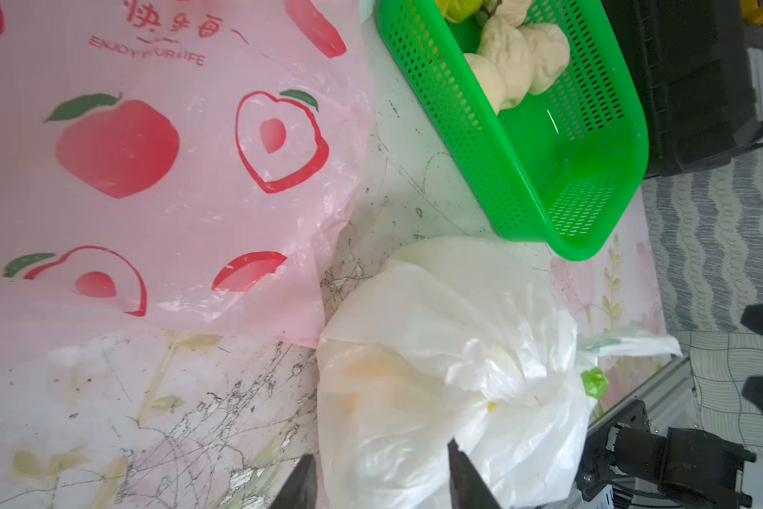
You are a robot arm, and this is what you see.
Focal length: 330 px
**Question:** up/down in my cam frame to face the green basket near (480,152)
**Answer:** Up.

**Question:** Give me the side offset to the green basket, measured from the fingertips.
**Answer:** Right by 10.2 centimeters.

